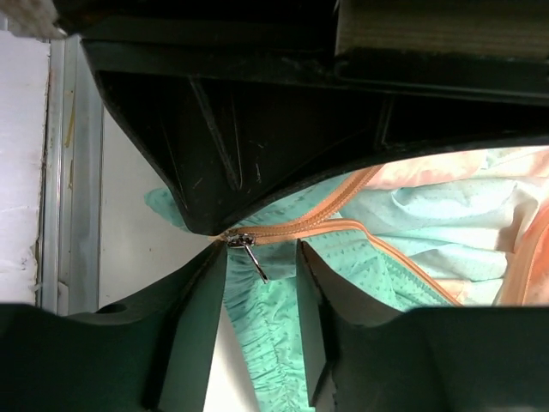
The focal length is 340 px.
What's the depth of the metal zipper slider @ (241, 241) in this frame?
Approx. 5.5in

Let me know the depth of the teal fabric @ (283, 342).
Approx. 8.4in

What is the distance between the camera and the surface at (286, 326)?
Approx. 8.3in

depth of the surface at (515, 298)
Approx. 11.9in

